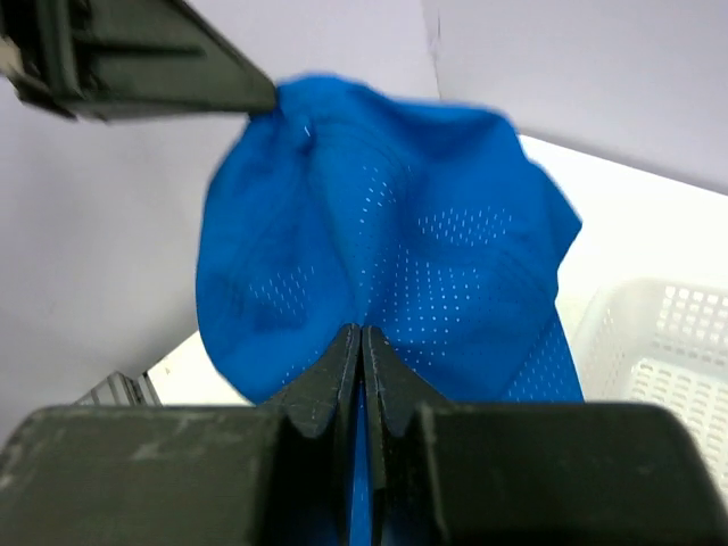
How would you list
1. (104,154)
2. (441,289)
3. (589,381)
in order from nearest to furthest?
(441,289)
(589,381)
(104,154)

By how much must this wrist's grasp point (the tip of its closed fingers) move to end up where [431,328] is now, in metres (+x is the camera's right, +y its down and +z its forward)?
(0.027, 0.001, 0.006)

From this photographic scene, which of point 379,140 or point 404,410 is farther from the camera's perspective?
point 379,140

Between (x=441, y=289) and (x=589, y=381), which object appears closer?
(x=441, y=289)

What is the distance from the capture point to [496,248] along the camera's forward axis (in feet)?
0.567

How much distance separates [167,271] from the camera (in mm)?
679

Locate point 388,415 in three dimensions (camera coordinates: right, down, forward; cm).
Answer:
(0.4, 2.4, 7.3)

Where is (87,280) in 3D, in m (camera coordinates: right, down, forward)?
(-0.380, 0.012, 0.614)

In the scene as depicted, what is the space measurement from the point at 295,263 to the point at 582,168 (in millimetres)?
604

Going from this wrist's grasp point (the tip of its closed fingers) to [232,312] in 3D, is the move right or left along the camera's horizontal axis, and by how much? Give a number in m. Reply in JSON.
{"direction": "left", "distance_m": 0.051}

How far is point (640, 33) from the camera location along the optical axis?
499 millimetres

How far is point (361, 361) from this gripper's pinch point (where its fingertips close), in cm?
3.0

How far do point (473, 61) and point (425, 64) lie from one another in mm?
97

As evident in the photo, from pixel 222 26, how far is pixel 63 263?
14.65 inches

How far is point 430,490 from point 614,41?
64.6 cm

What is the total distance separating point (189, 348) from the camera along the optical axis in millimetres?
682

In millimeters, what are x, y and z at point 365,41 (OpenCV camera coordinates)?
(6, -362, 700)

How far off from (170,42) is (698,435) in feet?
1.614

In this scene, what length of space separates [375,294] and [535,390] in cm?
7.3

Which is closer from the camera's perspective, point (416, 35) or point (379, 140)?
point (379, 140)

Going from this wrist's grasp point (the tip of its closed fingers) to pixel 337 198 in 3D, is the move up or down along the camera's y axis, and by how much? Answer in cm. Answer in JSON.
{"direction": "up", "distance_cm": 4.5}

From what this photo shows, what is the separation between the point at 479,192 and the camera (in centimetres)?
18.1

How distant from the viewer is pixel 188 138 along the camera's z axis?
60.8 cm

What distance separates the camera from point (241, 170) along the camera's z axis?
20.0 centimetres

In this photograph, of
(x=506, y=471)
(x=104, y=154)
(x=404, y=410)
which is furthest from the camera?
(x=104, y=154)

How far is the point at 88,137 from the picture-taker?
0.535 metres

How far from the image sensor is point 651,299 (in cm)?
40.7
